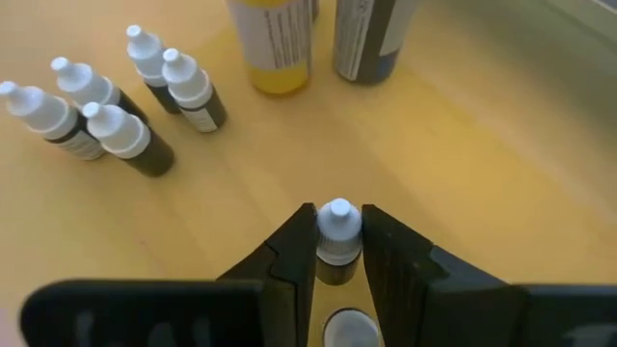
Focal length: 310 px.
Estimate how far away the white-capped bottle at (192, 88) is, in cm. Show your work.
Actual size ≈ 1.7 cm
Edge pixels: (175, 99), (208, 79)
Size in the image = √((208 − 175)² + (99 − 79)²) = 39 px
Distance = focal length × actual size ÷ size in the image = 310 × 1.7 ÷ 39 = 13.5 cm
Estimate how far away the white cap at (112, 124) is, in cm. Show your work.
Actual size ≈ 2.7 cm
Edge pixels: (90, 102), (141, 153)
Size in the image = √((141 − 90)² + (153 − 102)²) = 72 px
Distance = focal length × actual size ÷ size in the image = 310 × 2.7 ÷ 72 = 11.6 cm
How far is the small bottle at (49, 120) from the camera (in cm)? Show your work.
Actual size ≈ 1.8 cm
Edge pixels: (40, 135), (64, 100)
Size in the image = √((64 − 40)² + (135 − 100)²) = 42 px
Distance = focal length × actual size ÷ size in the image = 310 × 1.8 ÷ 42 = 13.3 cm
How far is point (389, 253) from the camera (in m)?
0.078
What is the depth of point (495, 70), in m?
0.177
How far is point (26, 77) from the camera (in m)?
0.177
